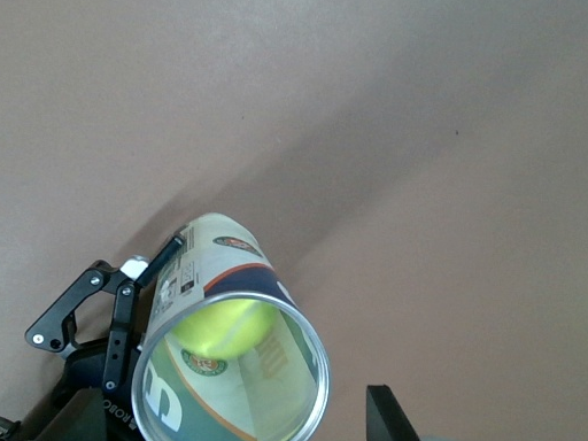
From the fingertips, how would one move along the gripper's axes to arrive at the ball at 224,329? Report lengths in mm. Number only. Count right and down and forward as positive.
-10, -2, 68

